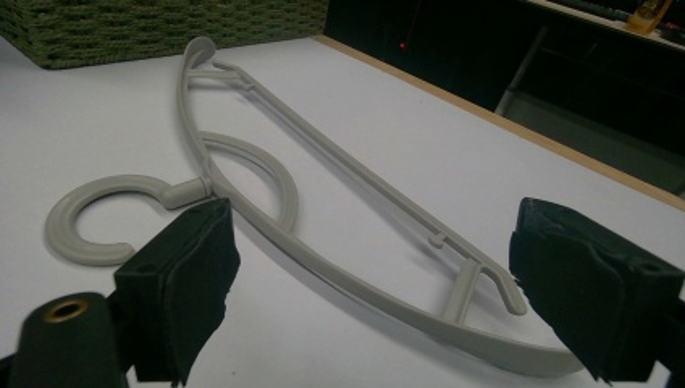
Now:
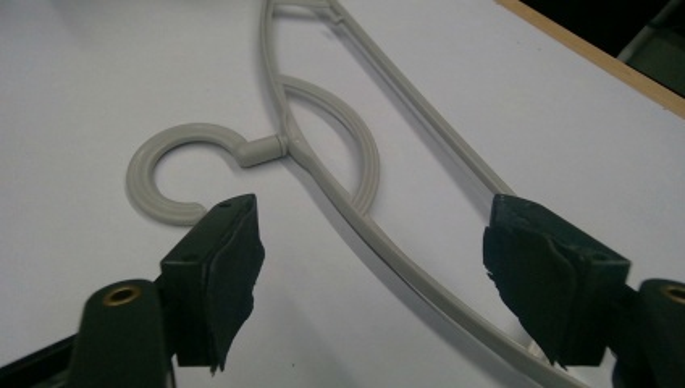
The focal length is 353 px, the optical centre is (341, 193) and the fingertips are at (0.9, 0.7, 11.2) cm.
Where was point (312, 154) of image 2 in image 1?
[235, 190]
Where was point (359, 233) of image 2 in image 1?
[285, 250]
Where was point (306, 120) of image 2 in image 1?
[226, 166]
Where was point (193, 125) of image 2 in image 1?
[115, 177]
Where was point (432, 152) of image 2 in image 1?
[344, 183]
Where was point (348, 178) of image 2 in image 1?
[270, 208]
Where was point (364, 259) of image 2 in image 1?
[291, 272]
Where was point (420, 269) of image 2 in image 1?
[345, 271]
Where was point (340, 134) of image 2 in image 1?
[259, 176]
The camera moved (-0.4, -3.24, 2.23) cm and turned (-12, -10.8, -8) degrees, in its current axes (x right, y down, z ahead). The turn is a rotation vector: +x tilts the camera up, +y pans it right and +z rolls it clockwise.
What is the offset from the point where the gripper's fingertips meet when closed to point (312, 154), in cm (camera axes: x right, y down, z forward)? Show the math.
In image 1: (235, 190)
Lens distortion: small
Corrected for the turn = (235, 190) rotated by (12, 10.8, 8) degrees = (309, 106)
Disparity in y = 106 - 154 = -48 px
Pixels from centre = 106 - 193 = -87 px
Depth = (focal length × move down - pixels from centre × move ahead) / disparity = (353 × (-3.24) - (-87) × 2.23) / (-48) = (-1143.72 - (-194.01)) / (-48) = -949.71 / (-48) = 19.8 cm
Right of the camera = (x - centre x) × depth / focal length = (312 - 341) × 19.8 / 353 = -1.6 cm
Down from the camera = (y - centre y) × depth / focal length = (154 - 193) × 19.8 / 353 = -2.2 cm
From the fingertips = (right, down, depth) - fingertips = (-1.6, -2.2, 19.8) - (0.9, 0.7, 11.2) = (-2.5, -2.9, 8.6) cm
Would closing now pinch that exact spot? no
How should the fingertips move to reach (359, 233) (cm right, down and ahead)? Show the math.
In image 1: (285, 250)
Lens distortion: small
Corrected for the turn = (285, 250) rotated by (12, 10.8, 8) degrees = (350, 172)
Disparity in y = 172 - 233 = -61 px
Pixels from centre = 172 - 193 = -21 px
Depth = (focal length × move down - pixels from centre × move ahead) / disparity = (353 × (-3.24) - (-21) × 2.23) / (-61) = (-1143.72 - (-46.83)) / (-61) = -1096.89 / (-61) = 18.0 cm
Right of the camera = (x - centre x) × depth / focal length = (359 - 341) × 18.0 / 353 = 0.9 cm
Down from the camera = (y - centre y) × depth / focal length = (233 - 193) × 18.0 / 353 = 2.0 cm
From the fingertips = (right, down, depth) - fingertips = (0.9, 2.0, 18.0) - (0.9, 0.7, 11.2) = (0.0, 1.3, 6.8) cm
Would closing now pinch that exact spot? no
